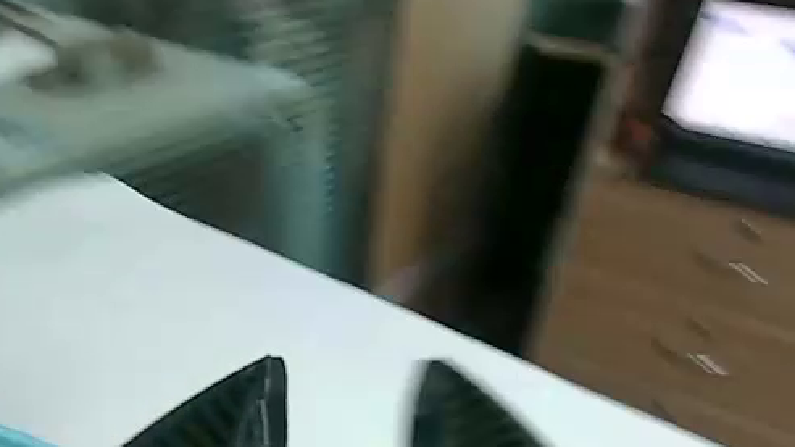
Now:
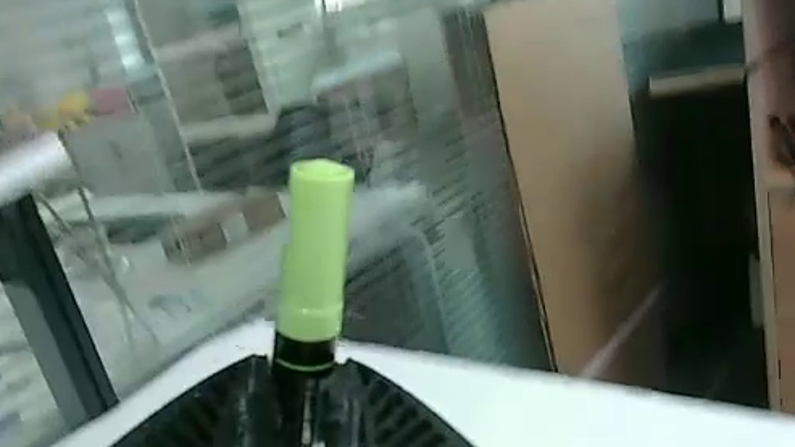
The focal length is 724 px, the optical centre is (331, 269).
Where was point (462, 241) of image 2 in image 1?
[322, 139]
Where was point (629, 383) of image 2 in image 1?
[428, 303]
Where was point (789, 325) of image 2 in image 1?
[570, 290]
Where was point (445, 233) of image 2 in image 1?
[305, 126]
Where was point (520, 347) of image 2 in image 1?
[338, 252]
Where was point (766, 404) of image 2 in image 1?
[530, 346]
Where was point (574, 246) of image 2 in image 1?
[421, 171]
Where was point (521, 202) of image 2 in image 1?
[387, 117]
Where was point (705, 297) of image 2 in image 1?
[512, 244]
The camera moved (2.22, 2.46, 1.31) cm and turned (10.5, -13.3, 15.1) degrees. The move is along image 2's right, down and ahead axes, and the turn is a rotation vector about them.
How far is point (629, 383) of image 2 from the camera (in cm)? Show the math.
In image 1: (428, 303)
Lens distortion: small
Corrected for the turn = (428, 303) rotated by (-10.5, 13.3, -15.1) degrees = (635, 392)
Shift in y = 392 - 383 = 9 px, too small to triangulate
Depth ≈ 154.7 cm
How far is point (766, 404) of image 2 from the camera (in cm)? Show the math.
In image 1: (530, 346)
Lens distortion: small
Corrected for the turn = (530, 346) rotated by (-10.5, 13.3, -15.1) degrees = (770, 411)
Shift in y = 411 - 404 = 7 px, too small to triangulate
Depth ≈ 161.5 cm
